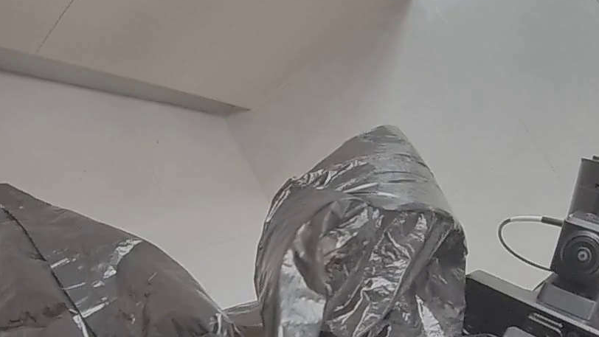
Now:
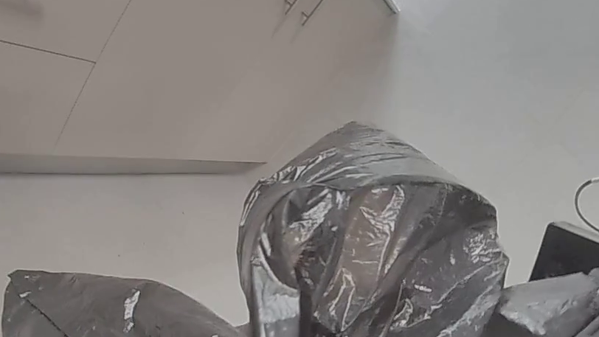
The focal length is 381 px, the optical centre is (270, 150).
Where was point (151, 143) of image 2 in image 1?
[139, 64]
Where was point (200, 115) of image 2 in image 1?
[194, 46]
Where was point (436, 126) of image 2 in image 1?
[427, 110]
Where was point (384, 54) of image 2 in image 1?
[391, 28]
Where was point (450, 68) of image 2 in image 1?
[453, 57]
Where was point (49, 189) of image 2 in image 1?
[25, 92]
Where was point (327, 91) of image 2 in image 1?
[327, 51]
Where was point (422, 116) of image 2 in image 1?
[415, 97]
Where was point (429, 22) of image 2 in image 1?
[444, 6]
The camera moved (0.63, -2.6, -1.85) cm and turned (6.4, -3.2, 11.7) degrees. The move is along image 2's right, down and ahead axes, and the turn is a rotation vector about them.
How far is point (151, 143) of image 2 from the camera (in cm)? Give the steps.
Same point in image 1: (139, 64)
Lens distortion: small
Corrected for the turn = (139, 64) rotated by (-6.4, 3.2, -11.7) degrees = (154, 134)
Shift in y = 134 - 143 = -9 px, too small to triangulate
Depth ≈ 88.6 cm
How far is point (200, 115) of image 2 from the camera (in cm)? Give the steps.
Same point in image 1: (194, 46)
Lens distortion: small
Corrected for the turn = (194, 46) rotated by (-6.4, 3.2, -11.7) degrees = (203, 106)
Shift in y = 106 - 115 = -9 px, too small to triangulate
Depth ≈ 92.7 cm
